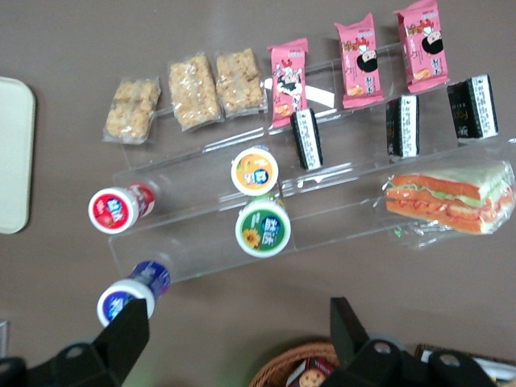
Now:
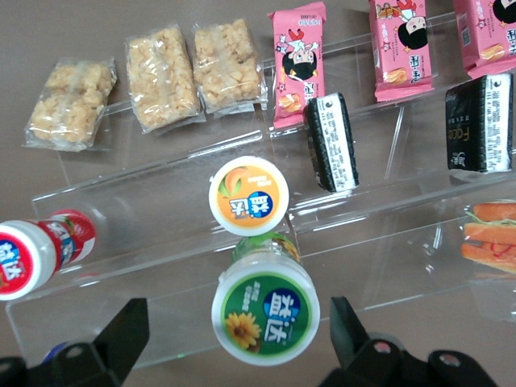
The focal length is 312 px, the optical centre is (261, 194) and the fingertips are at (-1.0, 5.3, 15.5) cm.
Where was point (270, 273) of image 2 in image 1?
[265, 208]
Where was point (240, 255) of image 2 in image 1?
[249, 202]
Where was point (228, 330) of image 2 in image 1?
[243, 238]
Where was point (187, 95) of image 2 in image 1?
[212, 105]
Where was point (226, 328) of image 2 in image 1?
[242, 237]
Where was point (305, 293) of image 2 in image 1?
[283, 219]
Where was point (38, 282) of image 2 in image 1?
[131, 223]
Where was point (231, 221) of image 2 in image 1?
[244, 186]
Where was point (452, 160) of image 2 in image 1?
[388, 148]
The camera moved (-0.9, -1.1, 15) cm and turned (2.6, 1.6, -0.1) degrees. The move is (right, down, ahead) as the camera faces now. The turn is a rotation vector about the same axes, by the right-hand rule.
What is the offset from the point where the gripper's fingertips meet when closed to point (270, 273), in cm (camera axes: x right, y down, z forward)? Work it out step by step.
Same point in image 1: (265, 208)
Lens distortion: small
Corrected for the turn = (265, 208) rotated by (-2.6, -1.6, 0.1) degrees = (256, 222)
Disparity in y = 222 - 273 = -51 px
Pixels from centre = 222 - 194 = 28 px
Depth = (focal length * move down - pixels from centre * move ahead) / disparity = (312 * (-1.1) - 28 * 15) / (-51) = (-343.2 - 420) / (-51) = -763.2 / (-51) = 15.0 cm
Right of the camera = (x - centre x) * depth / focal length = (270 - 261) * 15.0 / 312 = 0.4 cm
Down from the camera = (y - centre y) * depth / focal length = (273 - 194) * 15.0 / 312 = 3.8 cm
From the fingertips = (right, down, depth) - fingertips = (0.4, 3.8, 15.0) - (-1.0, 5.3, 15.5) = (1.4, -1.5, -0.5) cm
Would the fingertips close on that exact spot? maybe
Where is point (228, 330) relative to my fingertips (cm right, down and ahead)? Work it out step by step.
Same point in image 1: (243, 238)
Lens distortion: small
Corrected for the turn = (243, 238) rotated by (-2.6, -1.6, 0.1) degrees = (234, 253)
Disparity in y = 253 - 330 = -77 px
Pixels from centre = 253 - 194 = 59 px
Depth = (focal length * move down - pixels from centre * move ahead) / disparity = (312 * (-1.1) - 59 * 15) / (-77) = (-343.2 - 885) / (-77) = -1228.2 / (-77) = 16.0 cm
Right of the camera = (x - centre x) * depth / focal length = (228 - 261) * 16.0 / 312 = -1.7 cm
Down from the camera = (y - centre y) * depth / focal length = (330 - 194) * 16.0 / 312 = 7.0 cm
From the fingertips = (right, down, depth) - fingertips = (-1.7, 7.0, 16.0) - (-1.0, 5.3, 15.5) = (-0.7, 1.7, 0.5) cm
Would the fingertips close on that exact spot? maybe
